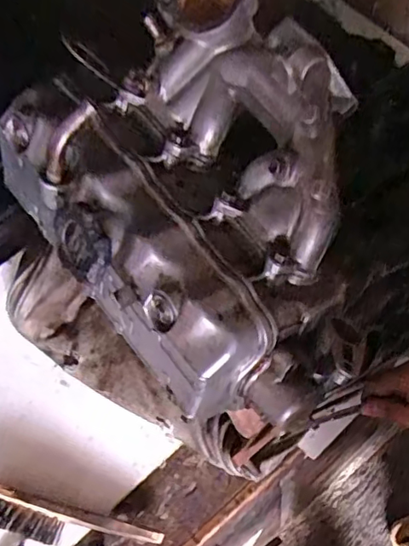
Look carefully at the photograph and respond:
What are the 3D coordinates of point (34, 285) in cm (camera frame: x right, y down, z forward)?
(-20.4, 2.9, 77.6)

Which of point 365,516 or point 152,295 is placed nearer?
point 152,295

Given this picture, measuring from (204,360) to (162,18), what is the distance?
0.296 meters

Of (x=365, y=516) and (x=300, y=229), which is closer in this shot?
(x=300, y=229)

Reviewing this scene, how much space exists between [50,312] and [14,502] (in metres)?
0.236

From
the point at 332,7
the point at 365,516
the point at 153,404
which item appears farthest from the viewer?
the point at 365,516

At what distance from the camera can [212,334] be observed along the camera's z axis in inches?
17.57

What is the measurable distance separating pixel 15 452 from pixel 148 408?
0.173 meters

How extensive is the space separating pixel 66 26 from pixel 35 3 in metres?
0.035

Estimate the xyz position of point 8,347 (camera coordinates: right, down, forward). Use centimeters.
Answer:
(-24.7, 10.8, 78.8)

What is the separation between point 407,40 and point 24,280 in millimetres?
718

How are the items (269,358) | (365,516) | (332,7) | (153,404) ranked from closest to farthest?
(269,358)
(153,404)
(332,7)
(365,516)

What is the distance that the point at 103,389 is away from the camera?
28.57 inches

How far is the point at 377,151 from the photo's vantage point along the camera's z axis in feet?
2.015

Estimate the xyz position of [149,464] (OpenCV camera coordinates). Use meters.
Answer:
(-0.069, 0.239, 0.687)

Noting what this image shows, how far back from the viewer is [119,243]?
509 mm

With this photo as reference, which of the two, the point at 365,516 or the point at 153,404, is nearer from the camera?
the point at 153,404

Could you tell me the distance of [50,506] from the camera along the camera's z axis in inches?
25.51

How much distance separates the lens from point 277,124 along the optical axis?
1.705 feet

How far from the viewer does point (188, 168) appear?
55.1 cm

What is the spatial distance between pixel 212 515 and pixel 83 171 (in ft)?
1.299

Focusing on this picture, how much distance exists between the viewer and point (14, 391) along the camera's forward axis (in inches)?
29.88

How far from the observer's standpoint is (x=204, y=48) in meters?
0.545
